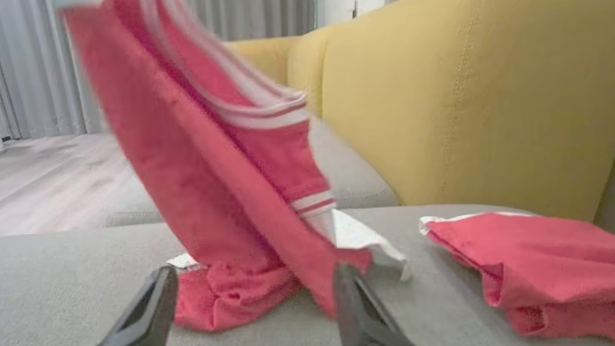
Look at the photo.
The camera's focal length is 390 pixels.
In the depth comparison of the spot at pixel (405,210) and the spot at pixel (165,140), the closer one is the spot at pixel (165,140).
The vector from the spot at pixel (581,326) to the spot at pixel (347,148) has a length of 0.728 m.
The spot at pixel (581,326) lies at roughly 0.272 m from the camera.
